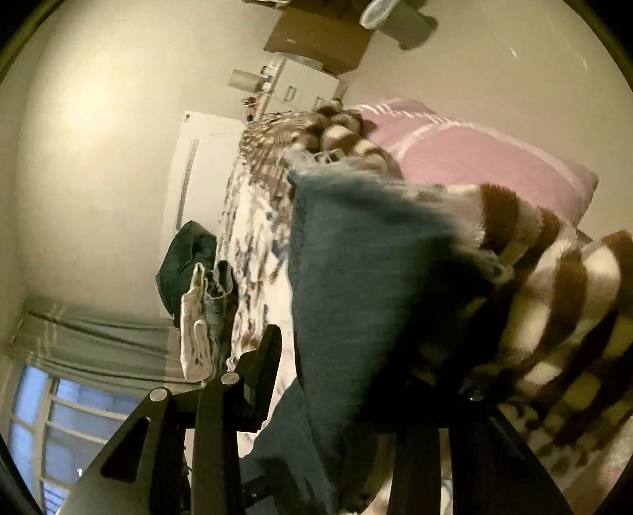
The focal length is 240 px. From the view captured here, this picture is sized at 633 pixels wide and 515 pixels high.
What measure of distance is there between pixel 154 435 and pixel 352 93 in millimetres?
2003

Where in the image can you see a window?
(59, 416)

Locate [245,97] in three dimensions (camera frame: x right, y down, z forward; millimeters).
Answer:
(-656, -1594, 1788)

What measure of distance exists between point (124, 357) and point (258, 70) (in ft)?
10.98

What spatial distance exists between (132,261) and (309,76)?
2.57 m

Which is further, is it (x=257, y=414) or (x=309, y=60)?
(x=309, y=60)

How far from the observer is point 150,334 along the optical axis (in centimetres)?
238.1

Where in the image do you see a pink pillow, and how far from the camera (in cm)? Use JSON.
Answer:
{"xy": [475, 159], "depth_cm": 14.9}

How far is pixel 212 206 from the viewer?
2214mm

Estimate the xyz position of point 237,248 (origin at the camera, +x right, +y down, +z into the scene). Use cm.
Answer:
(-23.3, -5.9, 69.0)

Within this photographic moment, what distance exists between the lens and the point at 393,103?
28.4 centimetres

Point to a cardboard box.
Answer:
[321,40]

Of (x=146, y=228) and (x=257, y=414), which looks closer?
(x=257, y=414)

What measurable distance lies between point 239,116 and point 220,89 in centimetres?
35.5

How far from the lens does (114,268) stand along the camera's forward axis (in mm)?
2077

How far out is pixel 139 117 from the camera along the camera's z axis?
1503mm

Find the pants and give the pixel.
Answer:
(376, 277)

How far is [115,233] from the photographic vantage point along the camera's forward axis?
1.93m

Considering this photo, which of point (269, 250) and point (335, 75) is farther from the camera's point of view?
point (335, 75)

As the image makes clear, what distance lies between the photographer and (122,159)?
1.63 meters

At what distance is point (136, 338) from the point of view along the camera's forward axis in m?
2.22
